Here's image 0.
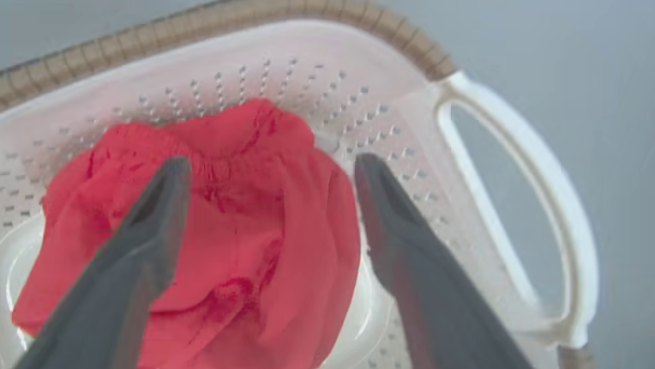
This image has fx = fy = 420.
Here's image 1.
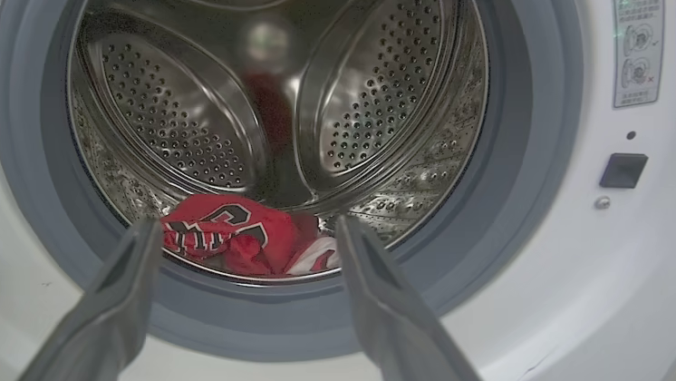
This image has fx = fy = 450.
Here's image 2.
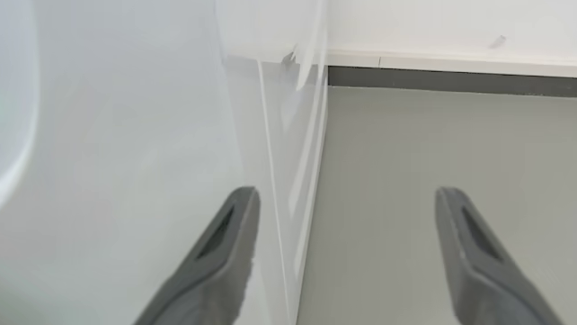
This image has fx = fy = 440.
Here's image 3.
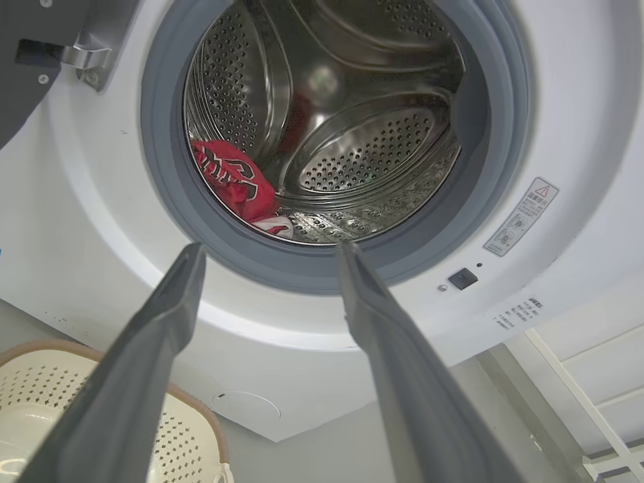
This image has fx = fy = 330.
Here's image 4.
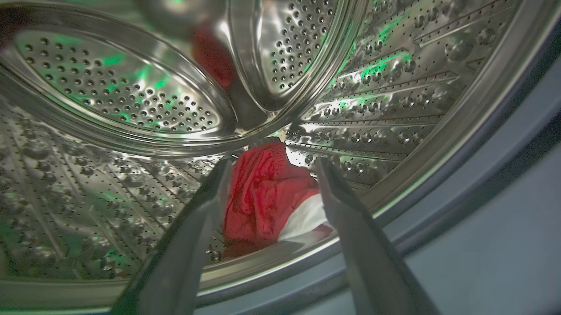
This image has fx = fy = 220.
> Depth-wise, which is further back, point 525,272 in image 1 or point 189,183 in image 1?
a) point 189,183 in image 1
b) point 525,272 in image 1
a
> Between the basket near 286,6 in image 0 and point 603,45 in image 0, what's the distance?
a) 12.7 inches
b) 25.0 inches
a
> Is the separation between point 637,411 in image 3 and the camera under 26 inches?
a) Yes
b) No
b
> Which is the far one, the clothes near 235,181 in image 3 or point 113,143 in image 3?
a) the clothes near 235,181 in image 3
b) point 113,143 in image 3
a
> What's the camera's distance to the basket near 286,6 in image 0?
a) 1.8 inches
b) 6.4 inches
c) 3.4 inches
b
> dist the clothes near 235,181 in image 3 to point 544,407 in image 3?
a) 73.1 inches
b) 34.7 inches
a
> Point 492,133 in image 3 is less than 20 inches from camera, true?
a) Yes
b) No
a
